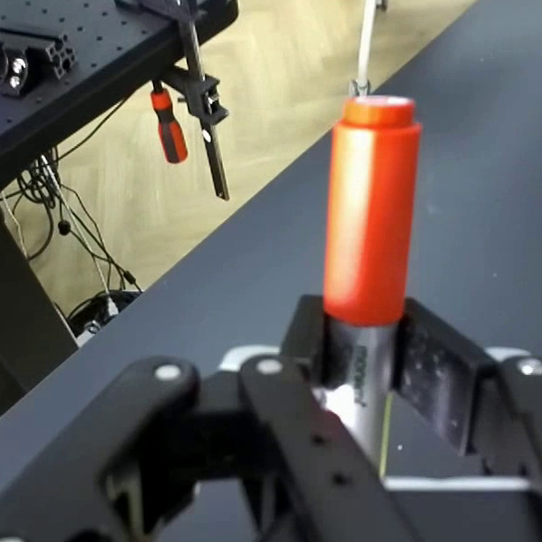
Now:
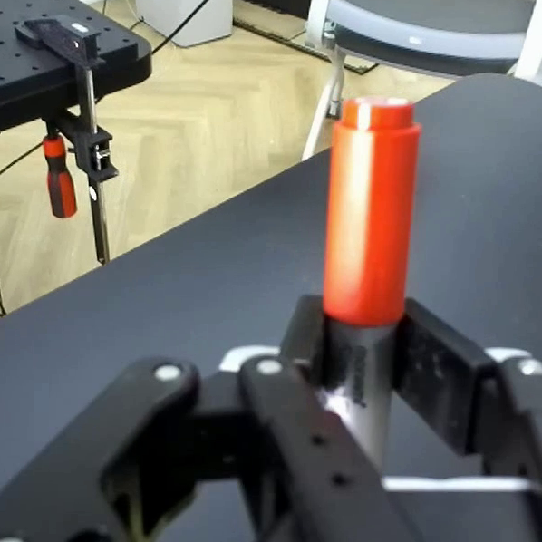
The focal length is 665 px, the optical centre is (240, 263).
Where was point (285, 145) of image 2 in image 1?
[336, 46]
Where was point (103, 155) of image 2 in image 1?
[213, 99]
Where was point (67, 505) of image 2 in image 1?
on the gripper
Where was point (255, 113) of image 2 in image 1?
[299, 19]
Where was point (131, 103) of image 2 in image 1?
hidden
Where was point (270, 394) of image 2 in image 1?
on the gripper
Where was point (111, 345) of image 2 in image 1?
[281, 264]
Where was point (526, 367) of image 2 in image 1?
on the gripper
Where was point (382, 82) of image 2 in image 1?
out of view
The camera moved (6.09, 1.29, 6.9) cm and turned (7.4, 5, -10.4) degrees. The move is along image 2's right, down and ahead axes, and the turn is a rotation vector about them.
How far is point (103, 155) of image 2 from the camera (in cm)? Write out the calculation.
Same point in image 1: (213, 99)
Lens distortion: small
With the camera's turn undone = (213, 99) rotated by (-7.4, -5, 10.4) degrees = (178, 179)
Disparity in x = 178 - 103 = 75 px
Pixels from centre = 178 - 240 = -62 px
Depth = (focal length * move right - pixels from centre * move ahead) / disparity = (665 * 6.09 - (-62) * 6.9) / 75 = (4049.85 - (-427.8)) / 75 = 4477.65 / 75 = 59.7 cm
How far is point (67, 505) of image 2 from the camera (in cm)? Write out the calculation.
Same point in image 1: it moves with the camera, so can't triangulate
Depth by eye: about 9.0 cm
